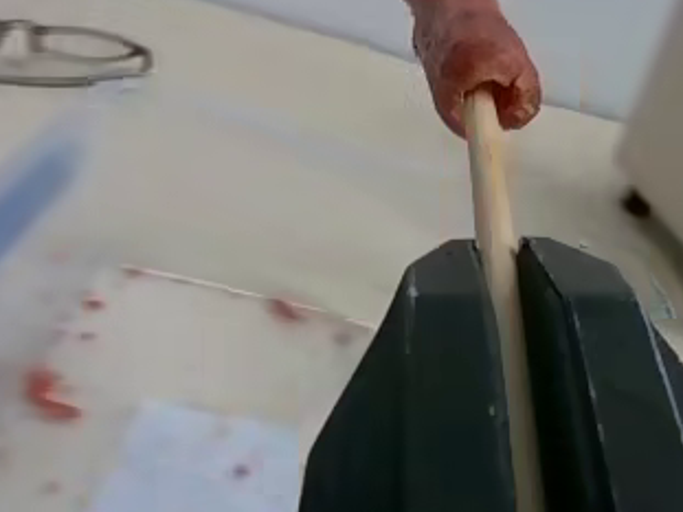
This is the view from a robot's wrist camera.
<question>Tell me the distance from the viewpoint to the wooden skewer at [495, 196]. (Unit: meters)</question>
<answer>about 0.104 meters</answer>
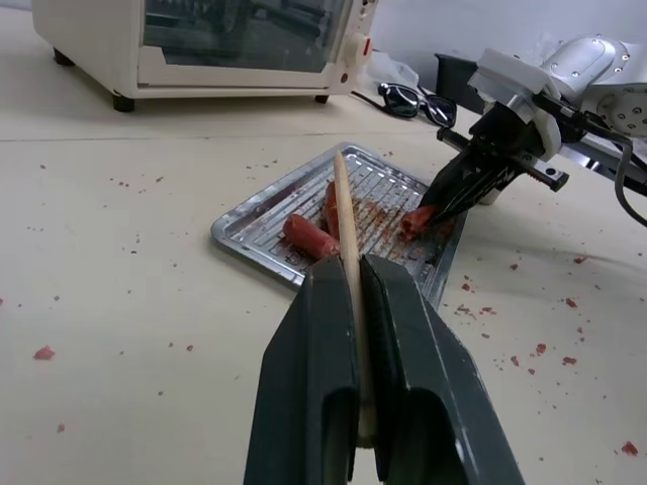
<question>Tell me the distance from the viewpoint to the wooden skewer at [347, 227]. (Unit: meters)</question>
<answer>about 0.116 meters</answer>
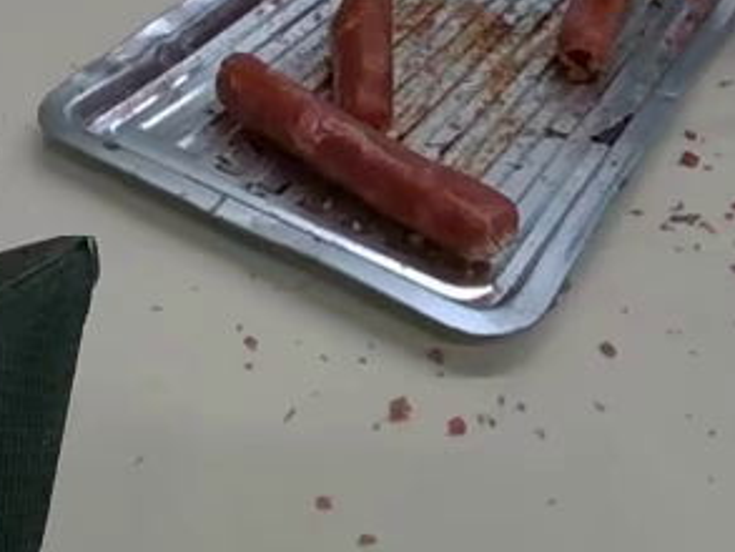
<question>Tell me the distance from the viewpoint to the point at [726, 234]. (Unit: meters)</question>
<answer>about 0.265 meters</answer>
